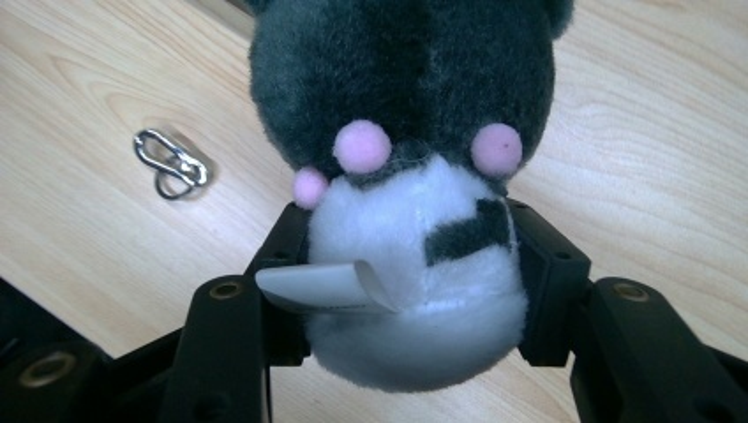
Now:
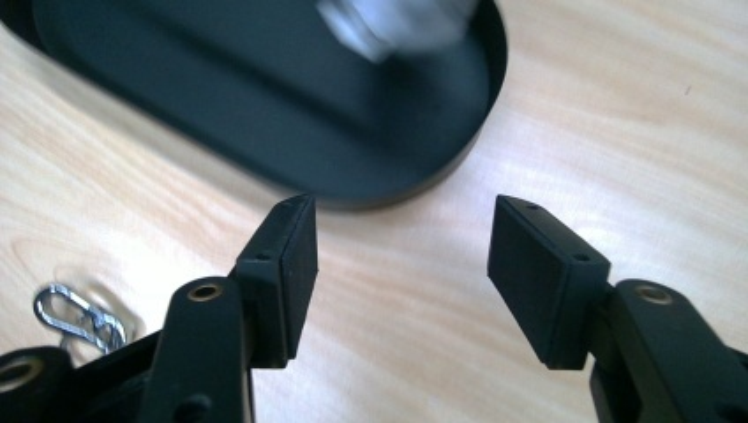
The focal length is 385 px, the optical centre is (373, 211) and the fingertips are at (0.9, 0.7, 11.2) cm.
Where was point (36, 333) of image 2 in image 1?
[133, 170]
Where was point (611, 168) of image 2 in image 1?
[627, 49]
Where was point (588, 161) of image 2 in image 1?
[607, 42]
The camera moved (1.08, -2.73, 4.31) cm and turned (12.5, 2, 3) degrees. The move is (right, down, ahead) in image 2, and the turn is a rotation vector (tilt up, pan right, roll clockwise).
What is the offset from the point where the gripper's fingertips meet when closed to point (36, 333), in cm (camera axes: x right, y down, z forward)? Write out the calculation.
In image 1: (133, 170)
Lens distortion: small
Corrected for the turn = (133, 170) rotated by (-12.5, -2, -3) degrees = (113, 268)
Disparity in x = 113 - 36 = 77 px
Pixels from centre = 113 - 373 = -260 px
Depth = (focal length × move right - pixels from centre × move ahead) / disparity = (385 × 1.08 - (-260) × 4.31) / 77 = (415.8 - (-1120.6)) / 77 = 1536.4 / 77 = 20.0 cm
Right of the camera ≈ -17.7 cm
Down from the camera ≈ 6.4 cm
Offset = (right, down, depth) - fingertips = (-17.7, 6.4, 20.0) - (0.9, 0.7, 11.2) = (-18.6, 5.7, 8.8) cm
Is that point where the fingertips would close? no
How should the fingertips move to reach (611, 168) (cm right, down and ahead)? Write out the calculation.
In image 1: (627, 49)
Lens distortion: small
Corrected for the turn = (627, 49) rotated by (-12.5, -2, -3) degrees = (587, 132)
Disparity in y = 132 - 168 = -36 px
Pixels from centre = 132 - 211 = -79 px
Depth = (focal length × move down - pixels from centre × move ahead) / disparity = (385 × (-2.73) - (-79) × 4.31) / (-36) = (-1051.05 - (-340.49)) / (-36) = -710.56 / (-36) = 19.7 cm
Right of the camera = (x - centre x) × depth / focal length = (611 - 373) × 19.7 / 385 = 12.2 cm
Down from the camera = (y - centre y) × depth / focal length = (168 - 211) × 19.7 / 385 = -2.2 cm
Offset = (right, down, depth) - fingertips = (12.2, -2.2, 19.7) - (0.9, 0.7, 11.2) = (11.3, -2.9, 8.5) cm
Is that point where the fingertips would close? no
